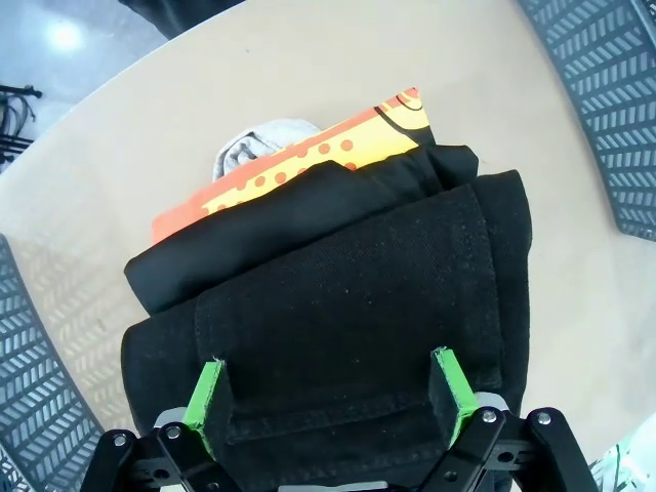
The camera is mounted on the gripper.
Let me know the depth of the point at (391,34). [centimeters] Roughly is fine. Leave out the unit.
26
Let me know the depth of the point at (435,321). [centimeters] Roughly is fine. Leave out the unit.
13
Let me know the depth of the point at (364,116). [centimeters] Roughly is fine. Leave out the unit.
20
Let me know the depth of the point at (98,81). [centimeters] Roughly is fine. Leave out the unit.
108
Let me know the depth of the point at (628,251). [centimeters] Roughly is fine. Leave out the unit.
28
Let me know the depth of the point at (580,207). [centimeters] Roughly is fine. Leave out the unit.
28
